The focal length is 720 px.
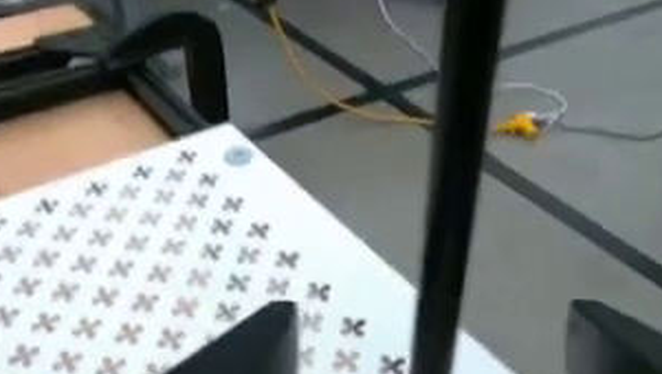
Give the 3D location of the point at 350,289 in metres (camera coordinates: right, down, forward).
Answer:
(0.006, 0.028, 0.196)

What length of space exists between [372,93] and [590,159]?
2.318ft

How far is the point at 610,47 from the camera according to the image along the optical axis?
2571 mm

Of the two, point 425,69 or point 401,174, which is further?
point 425,69

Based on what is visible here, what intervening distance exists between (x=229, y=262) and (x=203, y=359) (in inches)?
4.85

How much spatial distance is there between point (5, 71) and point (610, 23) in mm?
2634

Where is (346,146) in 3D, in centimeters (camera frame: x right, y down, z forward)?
(4.7, -11.5, 203.3)

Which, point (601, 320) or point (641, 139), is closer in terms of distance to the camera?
point (601, 320)

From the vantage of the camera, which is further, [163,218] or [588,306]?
[163,218]

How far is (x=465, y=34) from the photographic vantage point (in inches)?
2.36

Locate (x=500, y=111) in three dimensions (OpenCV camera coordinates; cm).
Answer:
(52.9, -23.5, 219.7)

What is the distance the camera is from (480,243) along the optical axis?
66.86 inches

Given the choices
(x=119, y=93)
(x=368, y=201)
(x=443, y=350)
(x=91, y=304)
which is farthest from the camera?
(x=368, y=201)

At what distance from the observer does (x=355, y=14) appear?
2.78m

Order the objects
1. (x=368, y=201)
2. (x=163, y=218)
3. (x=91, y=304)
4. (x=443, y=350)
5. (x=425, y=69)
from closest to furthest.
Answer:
(x=443, y=350), (x=91, y=304), (x=163, y=218), (x=368, y=201), (x=425, y=69)

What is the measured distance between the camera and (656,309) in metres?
1.52

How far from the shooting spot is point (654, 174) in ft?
6.34

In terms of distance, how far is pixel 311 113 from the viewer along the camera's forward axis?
2.18 meters

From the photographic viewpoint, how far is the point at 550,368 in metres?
1.39

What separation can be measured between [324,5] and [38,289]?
274.0cm

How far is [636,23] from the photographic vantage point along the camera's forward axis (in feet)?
9.04

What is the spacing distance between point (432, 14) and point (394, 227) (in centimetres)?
132.1

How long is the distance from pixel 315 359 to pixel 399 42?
97.72 inches
